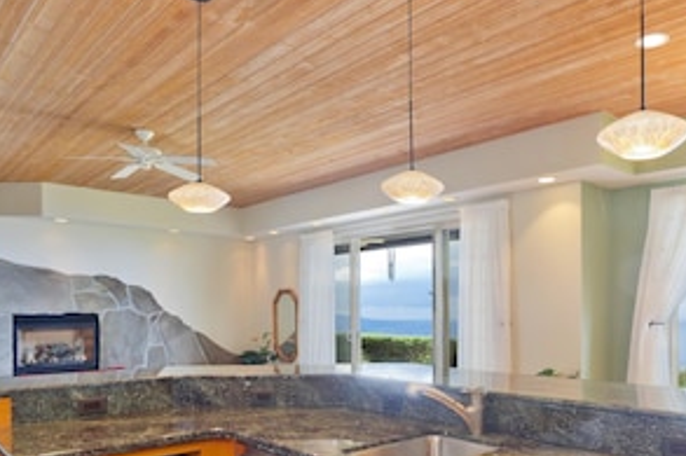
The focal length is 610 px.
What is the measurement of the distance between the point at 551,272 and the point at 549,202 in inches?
23.8

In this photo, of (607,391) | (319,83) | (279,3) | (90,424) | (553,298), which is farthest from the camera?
(553,298)

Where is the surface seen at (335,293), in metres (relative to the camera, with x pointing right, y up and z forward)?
(-0.04, -0.87, 7.76)

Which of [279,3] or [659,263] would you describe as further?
[659,263]

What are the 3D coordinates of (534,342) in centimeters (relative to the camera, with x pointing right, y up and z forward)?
(167, -100, 500)

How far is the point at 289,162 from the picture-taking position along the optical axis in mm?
6245

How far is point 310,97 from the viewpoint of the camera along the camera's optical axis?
14.4ft

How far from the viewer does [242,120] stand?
16.2ft

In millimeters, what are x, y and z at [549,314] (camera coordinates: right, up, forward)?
(1765, -743, 4929)

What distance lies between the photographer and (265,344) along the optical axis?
8757mm

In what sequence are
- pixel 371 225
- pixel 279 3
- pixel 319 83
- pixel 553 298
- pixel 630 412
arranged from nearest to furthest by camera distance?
1. pixel 630 412
2. pixel 279 3
3. pixel 319 83
4. pixel 553 298
5. pixel 371 225

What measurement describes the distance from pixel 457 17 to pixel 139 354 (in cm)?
661

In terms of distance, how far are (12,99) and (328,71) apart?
2.31m

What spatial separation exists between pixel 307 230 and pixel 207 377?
17.0 ft

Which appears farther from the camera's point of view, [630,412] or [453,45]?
[453,45]

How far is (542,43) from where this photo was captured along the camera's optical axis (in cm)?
336

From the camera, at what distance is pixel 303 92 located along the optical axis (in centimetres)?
429

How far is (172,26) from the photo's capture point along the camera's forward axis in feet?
11.3

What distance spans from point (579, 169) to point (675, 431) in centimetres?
333

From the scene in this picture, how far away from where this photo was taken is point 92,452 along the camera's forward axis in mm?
2065

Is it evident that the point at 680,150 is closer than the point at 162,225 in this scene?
Yes

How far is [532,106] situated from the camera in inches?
173

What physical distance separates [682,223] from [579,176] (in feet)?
3.02
